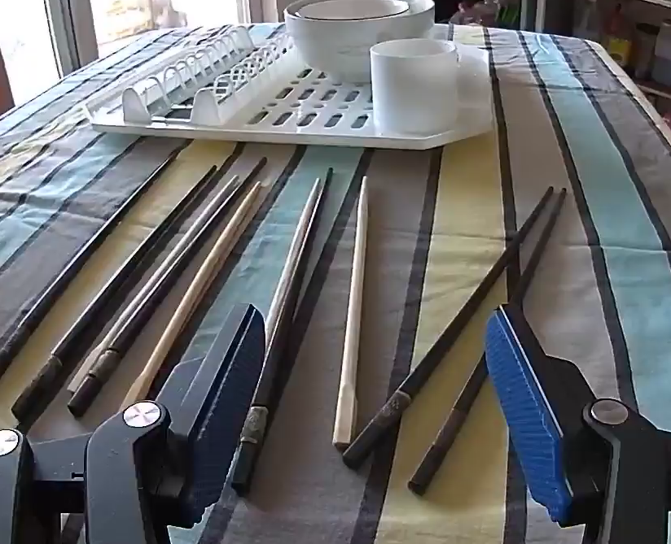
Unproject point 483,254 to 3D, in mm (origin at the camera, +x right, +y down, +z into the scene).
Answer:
(83, -8, 274)

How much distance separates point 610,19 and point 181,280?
1621mm

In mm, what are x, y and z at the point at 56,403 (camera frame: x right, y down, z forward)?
(-130, 66, 204)

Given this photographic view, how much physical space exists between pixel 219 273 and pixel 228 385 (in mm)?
186

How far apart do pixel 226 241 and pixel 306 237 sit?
0.047 m

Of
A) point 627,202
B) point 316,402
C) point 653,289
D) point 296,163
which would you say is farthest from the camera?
point 296,163

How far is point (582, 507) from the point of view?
6.6 centimetres

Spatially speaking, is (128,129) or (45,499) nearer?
(45,499)

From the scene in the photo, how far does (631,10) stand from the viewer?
1.250 meters

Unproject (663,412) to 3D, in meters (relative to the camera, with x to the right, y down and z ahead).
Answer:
(0.140, 0.068, 0.180)

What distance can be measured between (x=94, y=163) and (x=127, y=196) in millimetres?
81

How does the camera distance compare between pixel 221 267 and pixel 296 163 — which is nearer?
pixel 221 267

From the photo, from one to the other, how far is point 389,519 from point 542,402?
10.7 centimetres

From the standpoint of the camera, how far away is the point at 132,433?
76mm

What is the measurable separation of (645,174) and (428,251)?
200mm

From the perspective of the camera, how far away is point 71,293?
261 mm

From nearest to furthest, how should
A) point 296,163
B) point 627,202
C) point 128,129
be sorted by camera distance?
point 627,202, point 296,163, point 128,129

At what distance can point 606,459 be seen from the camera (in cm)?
7.0

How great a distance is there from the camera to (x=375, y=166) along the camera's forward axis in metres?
0.355

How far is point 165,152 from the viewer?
38.9cm

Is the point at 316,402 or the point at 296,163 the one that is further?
the point at 296,163

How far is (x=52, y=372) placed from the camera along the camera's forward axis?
0.214 metres

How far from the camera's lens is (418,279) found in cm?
26.2
